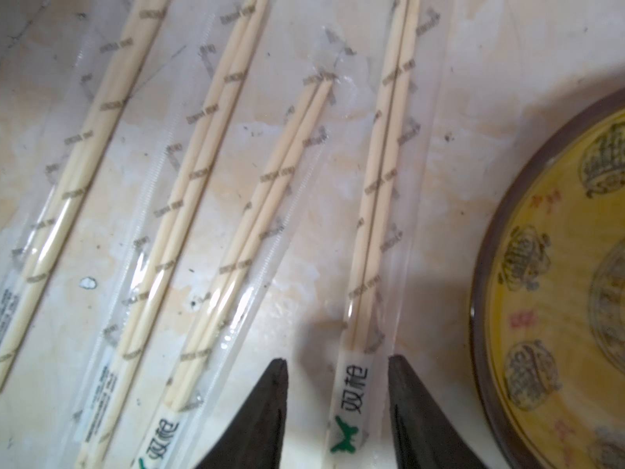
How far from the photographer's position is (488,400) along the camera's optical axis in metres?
0.086

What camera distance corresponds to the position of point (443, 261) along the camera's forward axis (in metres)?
0.102

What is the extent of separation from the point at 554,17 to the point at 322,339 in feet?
0.502

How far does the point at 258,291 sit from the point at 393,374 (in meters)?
0.061

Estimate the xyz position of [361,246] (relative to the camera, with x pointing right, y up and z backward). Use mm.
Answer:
(21, -4, -107)

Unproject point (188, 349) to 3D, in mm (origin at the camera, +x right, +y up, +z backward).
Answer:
(-53, -46, -119)

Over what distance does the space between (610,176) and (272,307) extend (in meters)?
0.137

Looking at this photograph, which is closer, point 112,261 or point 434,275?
point 434,275

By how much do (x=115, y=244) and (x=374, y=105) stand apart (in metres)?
0.124

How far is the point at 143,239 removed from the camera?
0.120m

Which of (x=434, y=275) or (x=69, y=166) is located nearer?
(x=434, y=275)

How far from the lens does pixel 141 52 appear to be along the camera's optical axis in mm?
118

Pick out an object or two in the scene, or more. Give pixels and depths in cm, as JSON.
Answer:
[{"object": "yellow plate", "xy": [606, 284], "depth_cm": 9.0}]

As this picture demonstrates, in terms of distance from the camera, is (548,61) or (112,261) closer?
(548,61)

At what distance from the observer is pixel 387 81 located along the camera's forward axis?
0.343 feet

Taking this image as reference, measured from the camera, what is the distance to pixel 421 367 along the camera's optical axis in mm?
104

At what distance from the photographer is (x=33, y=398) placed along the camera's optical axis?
13.2 cm

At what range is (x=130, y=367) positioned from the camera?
0.402ft
